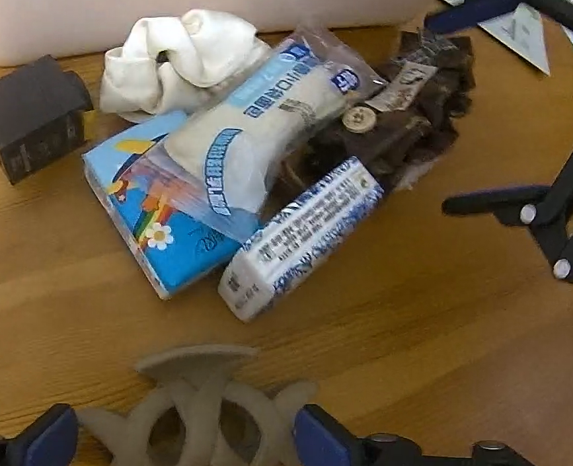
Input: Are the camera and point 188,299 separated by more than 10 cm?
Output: Yes
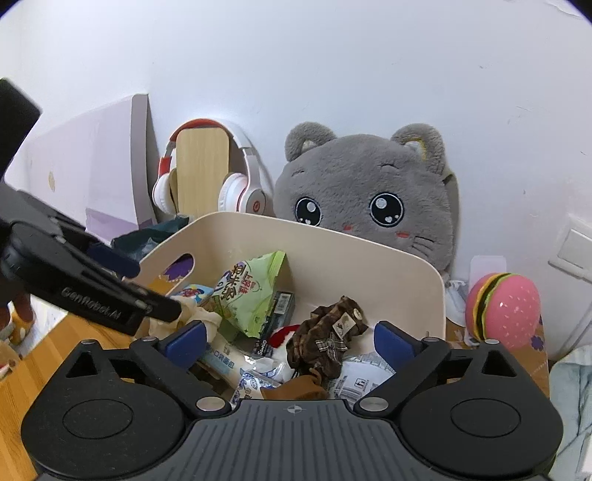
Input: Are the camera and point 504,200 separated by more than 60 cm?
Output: No
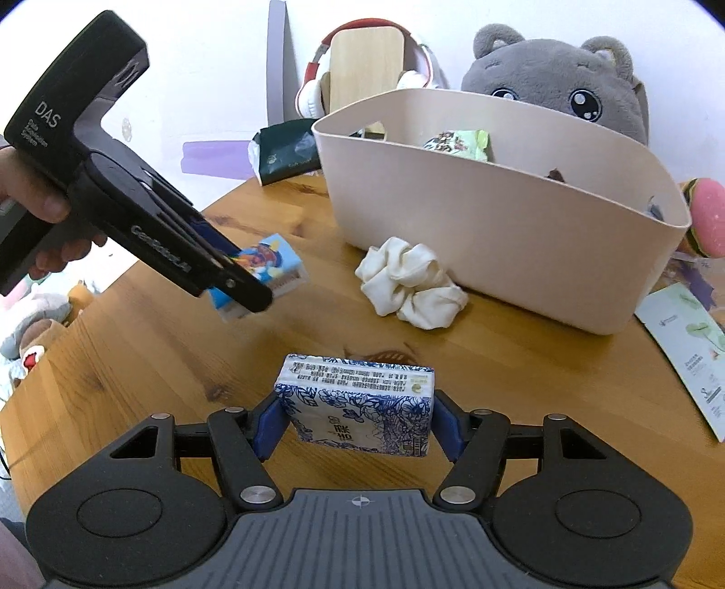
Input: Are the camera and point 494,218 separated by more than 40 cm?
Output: No
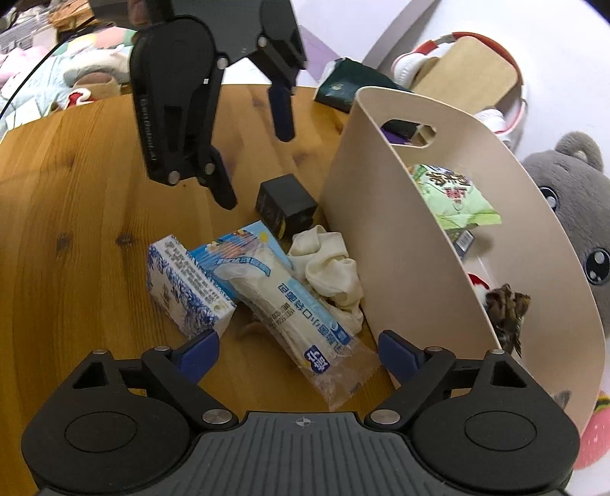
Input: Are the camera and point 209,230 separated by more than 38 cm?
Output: No
